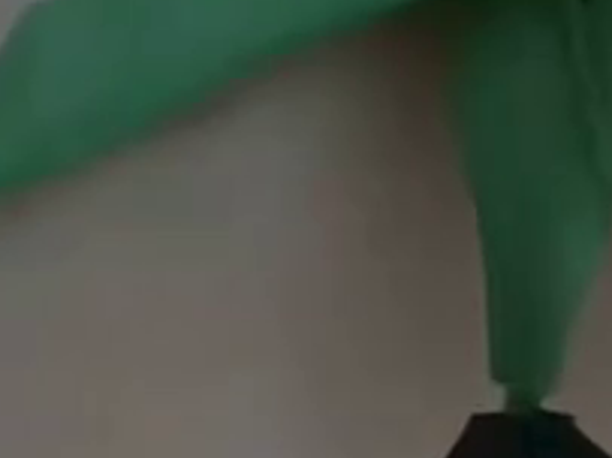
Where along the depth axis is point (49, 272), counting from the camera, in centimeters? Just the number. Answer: 13.9
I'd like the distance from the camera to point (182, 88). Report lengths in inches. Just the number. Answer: 4.4
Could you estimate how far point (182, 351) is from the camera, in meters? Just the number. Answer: 0.140
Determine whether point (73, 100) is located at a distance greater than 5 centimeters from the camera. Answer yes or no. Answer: Yes.
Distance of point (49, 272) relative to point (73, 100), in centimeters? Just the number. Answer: 3.6
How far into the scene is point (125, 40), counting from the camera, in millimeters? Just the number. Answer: 109
